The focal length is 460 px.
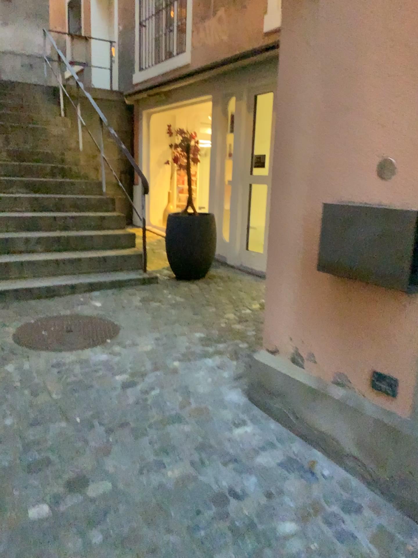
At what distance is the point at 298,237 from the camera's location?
213 centimetres

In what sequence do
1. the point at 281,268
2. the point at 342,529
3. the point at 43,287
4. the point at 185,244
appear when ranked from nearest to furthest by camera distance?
the point at 342,529 → the point at 281,268 → the point at 43,287 → the point at 185,244

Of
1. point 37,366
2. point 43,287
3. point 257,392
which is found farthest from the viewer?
point 43,287

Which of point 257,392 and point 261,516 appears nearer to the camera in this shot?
point 261,516

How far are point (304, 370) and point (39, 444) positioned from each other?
1.24 m

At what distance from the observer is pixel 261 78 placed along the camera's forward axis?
4695mm

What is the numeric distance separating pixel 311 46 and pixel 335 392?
58.0 inches

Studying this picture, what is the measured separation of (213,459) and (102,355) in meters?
1.25

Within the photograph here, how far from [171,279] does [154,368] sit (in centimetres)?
203

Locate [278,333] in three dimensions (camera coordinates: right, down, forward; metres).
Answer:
(0.34, 0.30, 2.26)

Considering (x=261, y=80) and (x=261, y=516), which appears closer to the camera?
(x=261, y=516)

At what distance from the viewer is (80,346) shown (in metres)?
3.12

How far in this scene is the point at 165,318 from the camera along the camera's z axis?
370cm

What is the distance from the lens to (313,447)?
208 centimetres

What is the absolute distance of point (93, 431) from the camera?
7.07 feet

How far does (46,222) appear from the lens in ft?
16.2

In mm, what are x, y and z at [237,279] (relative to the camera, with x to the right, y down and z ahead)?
(310, 65, 4934)

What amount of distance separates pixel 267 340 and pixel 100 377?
3.38 feet

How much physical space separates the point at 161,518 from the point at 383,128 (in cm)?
163

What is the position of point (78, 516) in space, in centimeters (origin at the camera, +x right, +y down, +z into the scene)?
(-46, 87, 165)

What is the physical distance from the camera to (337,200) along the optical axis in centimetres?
191

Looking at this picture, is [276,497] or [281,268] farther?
[281,268]

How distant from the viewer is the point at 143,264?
4883 mm
